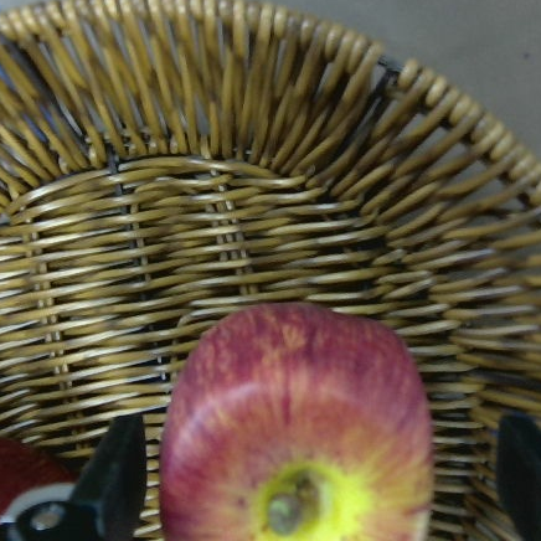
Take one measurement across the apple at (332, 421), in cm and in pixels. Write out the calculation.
True span ≈ 5.9 cm
Edge pixels: (166, 421), (431, 421)
Apparent span = 431 − 166 = 265 px
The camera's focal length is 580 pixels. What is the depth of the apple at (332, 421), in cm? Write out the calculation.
Distance from the camera = focal length × true span ÷ apparent span = 580 × 5.9 ÷ 265 = 12.9 cm
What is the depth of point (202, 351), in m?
0.137
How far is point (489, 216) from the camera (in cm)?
15.0
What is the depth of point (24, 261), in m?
0.183
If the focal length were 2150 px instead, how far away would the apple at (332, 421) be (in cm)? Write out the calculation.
Distance from the camera = focal length × true span ÷ apparent span = 2150 × 5.9 ÷ 265 = 47.9 cm
